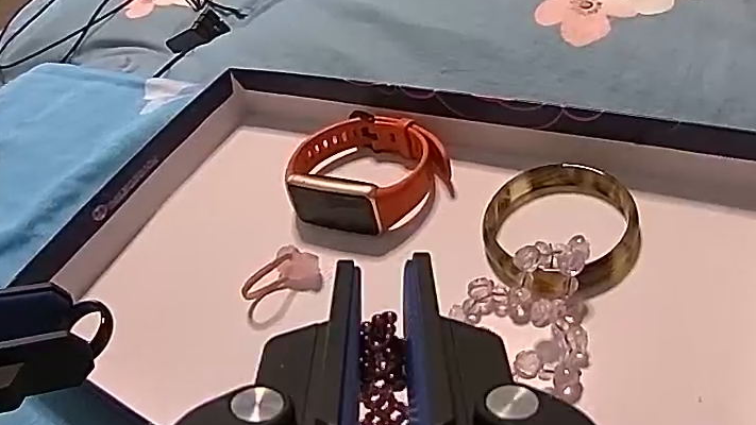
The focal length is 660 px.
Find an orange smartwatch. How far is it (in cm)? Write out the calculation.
Position in the image: (352, 206)
Opposite edges: (294, 210), (439, 138)
Size in the image = √((439 - 294)² + (210 - 138)²) = 162 px
True size ≈ 7.1 cm
Depth = focal length · true size / size in the image = 660 · 7.1 / 162 = 28.9 cm
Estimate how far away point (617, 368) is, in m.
0.197
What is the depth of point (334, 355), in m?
0.090
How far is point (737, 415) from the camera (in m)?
0.169
